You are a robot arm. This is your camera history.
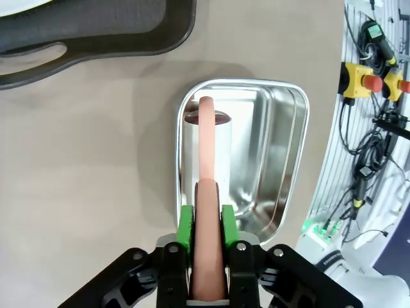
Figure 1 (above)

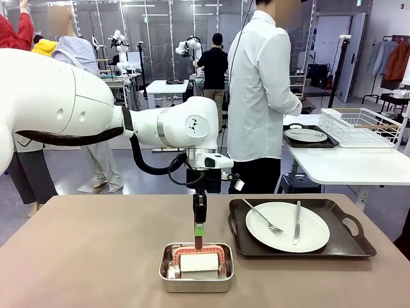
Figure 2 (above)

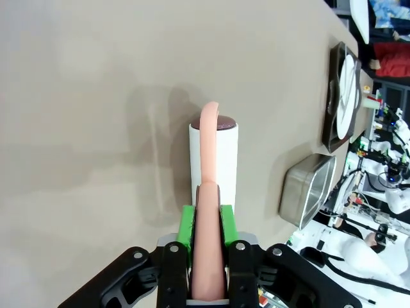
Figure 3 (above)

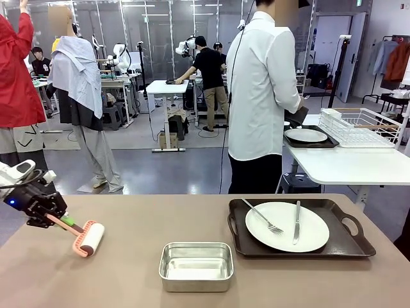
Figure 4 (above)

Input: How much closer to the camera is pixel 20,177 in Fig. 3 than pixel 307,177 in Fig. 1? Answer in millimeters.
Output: 208 mm
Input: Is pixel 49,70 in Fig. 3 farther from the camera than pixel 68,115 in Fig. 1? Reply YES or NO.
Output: NO
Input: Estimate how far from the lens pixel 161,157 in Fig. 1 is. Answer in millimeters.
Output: 232 mm
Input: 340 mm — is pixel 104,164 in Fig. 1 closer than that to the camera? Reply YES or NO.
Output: YES
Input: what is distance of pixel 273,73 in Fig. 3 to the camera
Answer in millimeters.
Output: 299 mm
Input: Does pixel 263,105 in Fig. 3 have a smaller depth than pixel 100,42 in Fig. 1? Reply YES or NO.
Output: NO
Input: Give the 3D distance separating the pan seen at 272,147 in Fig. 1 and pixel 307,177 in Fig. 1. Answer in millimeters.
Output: 115 mm
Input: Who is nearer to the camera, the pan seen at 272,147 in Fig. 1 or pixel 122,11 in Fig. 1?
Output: pixel 122,11 in Fig. 1
